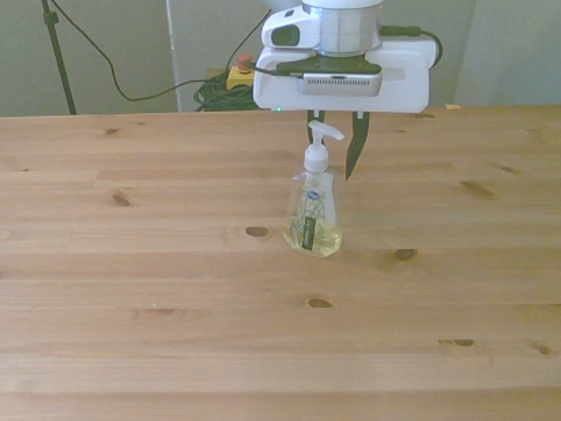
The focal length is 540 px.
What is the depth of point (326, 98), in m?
0.614
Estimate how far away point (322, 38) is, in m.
0.560
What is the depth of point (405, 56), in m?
0.574
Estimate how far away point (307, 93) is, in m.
0.616
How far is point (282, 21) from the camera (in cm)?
58.6
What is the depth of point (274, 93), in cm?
62.3
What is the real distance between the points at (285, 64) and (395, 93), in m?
0.127
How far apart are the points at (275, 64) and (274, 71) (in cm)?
0.8
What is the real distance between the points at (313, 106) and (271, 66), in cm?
6.9
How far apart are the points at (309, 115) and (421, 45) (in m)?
0.145
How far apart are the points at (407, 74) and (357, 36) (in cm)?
7.8
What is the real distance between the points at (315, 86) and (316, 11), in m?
0.091
